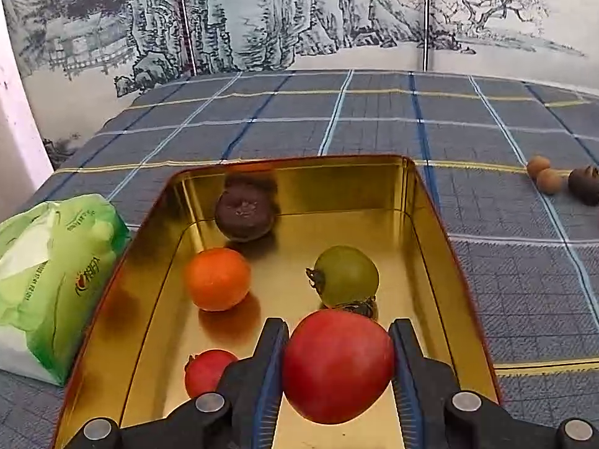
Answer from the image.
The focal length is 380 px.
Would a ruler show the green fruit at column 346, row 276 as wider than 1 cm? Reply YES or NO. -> YES
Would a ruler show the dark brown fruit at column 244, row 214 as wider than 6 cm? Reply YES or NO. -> NO
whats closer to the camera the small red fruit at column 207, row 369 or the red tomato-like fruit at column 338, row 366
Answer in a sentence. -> Of the two, the small red fruit at column 207, row 369 and the red tomato-like fruit at column 338, row 366, the one nearest the camera is the red tomato-like fruit.
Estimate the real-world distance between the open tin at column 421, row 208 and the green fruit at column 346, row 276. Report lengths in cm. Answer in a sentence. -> distance from the open tin to the green fruit at column 346, row 276 is roughly 7 cm
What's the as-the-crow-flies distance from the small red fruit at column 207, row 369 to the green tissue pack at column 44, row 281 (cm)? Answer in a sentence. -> The distance of the small red fruit at column 207, row 369 from the green tissue pack is about 11 cm.
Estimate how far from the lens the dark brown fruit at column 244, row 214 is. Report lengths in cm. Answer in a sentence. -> Looking through the camera, the dark brown fruit at column 244, row 214 is about 26 cm away.
